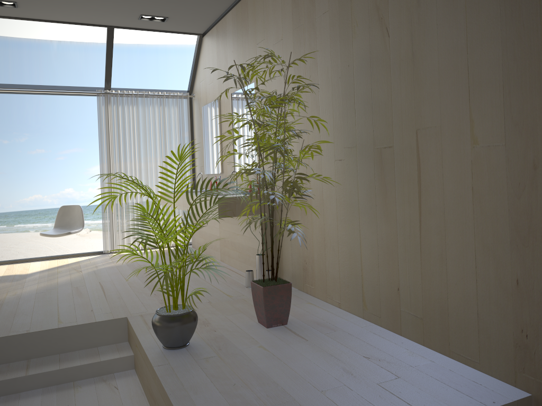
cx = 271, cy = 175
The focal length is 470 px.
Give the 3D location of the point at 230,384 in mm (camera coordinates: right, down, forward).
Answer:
(-186, 966, 2155)

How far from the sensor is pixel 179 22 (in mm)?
5441

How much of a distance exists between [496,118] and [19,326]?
3155 millimetres

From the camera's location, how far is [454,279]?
7.59ft

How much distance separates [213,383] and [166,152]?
4.42 m

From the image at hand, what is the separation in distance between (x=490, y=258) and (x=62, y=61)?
623 inches

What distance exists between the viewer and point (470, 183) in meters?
2.20

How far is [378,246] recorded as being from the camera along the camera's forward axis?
2851 mm

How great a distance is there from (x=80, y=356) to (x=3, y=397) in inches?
18.5

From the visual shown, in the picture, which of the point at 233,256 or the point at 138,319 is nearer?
the point at 138,319

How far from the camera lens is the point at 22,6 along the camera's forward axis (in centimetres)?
476

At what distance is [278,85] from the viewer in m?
4.03

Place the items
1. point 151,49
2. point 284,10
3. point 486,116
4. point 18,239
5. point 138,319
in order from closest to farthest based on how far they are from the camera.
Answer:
point 486,116 → point 138,319 → point 284,10 → point 18,239 → point 151,49

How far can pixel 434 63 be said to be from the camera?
238 centimetres

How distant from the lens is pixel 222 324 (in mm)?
3027

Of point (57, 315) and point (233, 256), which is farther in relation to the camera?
point (233, 256)

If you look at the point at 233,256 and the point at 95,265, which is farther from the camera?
the point at 95,265

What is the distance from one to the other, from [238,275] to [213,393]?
7.88ft

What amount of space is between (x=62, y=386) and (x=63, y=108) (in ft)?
46.1

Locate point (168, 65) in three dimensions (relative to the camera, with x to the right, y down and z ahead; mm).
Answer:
(-3536, -3772, 16178)

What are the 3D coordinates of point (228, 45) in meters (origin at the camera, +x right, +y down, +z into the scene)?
(-0.47, -1.42, 5.12)

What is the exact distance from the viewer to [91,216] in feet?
50.9

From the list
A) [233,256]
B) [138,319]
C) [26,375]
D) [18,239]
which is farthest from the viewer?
[18,239]
